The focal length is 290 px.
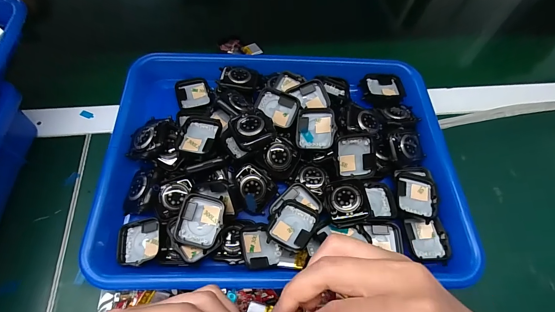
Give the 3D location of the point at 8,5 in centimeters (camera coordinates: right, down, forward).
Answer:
(-25.3, -14.2, 26.5)

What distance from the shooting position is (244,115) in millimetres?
268

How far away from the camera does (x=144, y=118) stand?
0.992 ft

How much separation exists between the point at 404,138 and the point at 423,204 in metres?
0.065

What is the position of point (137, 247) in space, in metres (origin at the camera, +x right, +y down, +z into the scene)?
(-0.121, 0.079, 0.246)

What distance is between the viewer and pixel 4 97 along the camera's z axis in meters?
0.252

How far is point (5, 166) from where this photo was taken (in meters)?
0.253

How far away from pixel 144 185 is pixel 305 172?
0.148 metres

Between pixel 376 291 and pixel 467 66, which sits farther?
pixel 467 66

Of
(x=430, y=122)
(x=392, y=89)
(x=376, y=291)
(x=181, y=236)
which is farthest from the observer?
(x=392, y=89)

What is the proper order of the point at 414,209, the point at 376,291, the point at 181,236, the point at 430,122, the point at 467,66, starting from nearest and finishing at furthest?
the point at 376,291
the point at 181,236
the point at 414,209
the point at 430,122
the point at 467,66

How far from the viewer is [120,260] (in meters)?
0.235

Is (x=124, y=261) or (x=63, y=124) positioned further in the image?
(x=63, y=124)

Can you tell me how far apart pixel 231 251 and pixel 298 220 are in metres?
0.064

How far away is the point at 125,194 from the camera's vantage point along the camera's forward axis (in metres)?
0.257

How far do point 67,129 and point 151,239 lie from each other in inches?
8.58

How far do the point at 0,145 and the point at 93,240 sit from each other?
12.2cm

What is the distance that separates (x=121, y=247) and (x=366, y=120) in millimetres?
250

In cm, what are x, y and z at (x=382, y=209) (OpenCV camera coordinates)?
(9.5, 4.9, 26.9)

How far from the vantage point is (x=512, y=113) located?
367 millimetres

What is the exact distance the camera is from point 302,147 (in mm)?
283

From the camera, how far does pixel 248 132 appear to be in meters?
0.255

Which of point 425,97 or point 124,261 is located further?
point 425,97
